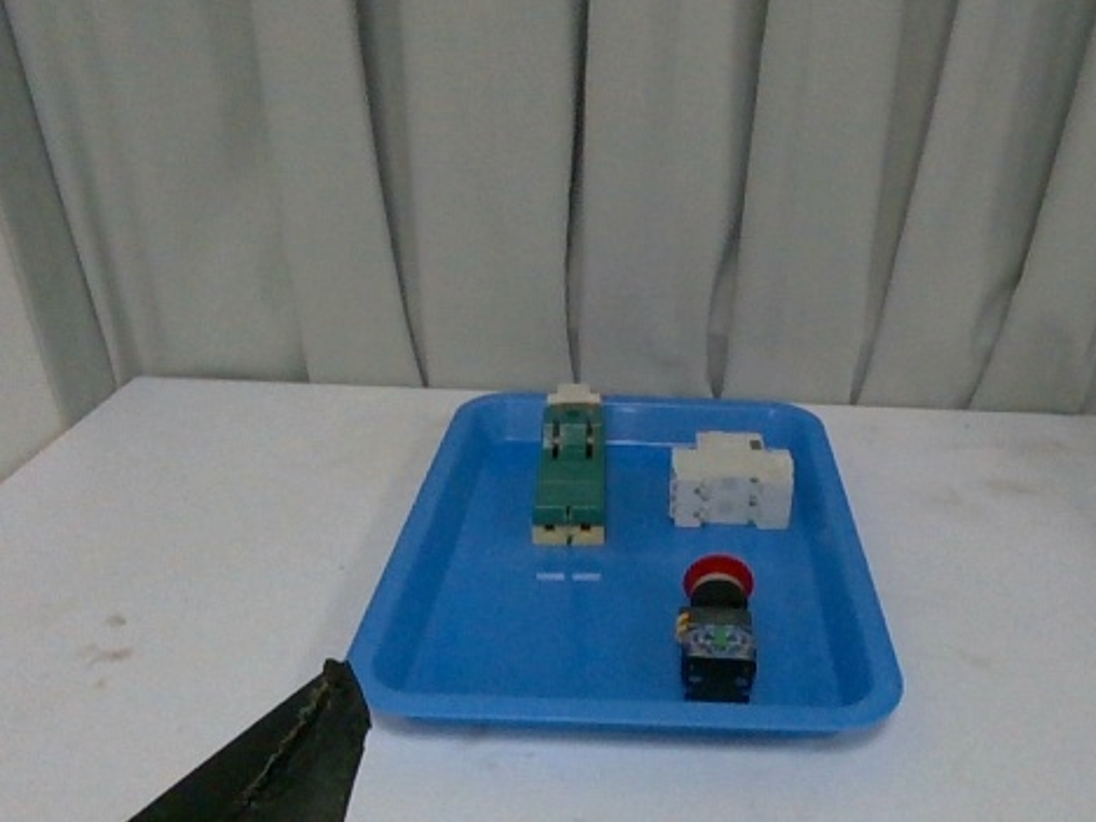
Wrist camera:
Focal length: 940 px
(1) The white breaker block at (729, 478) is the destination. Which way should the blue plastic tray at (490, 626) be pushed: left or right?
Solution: Right.
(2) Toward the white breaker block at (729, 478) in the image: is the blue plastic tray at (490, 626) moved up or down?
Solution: Up.
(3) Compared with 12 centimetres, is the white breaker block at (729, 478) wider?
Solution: No.
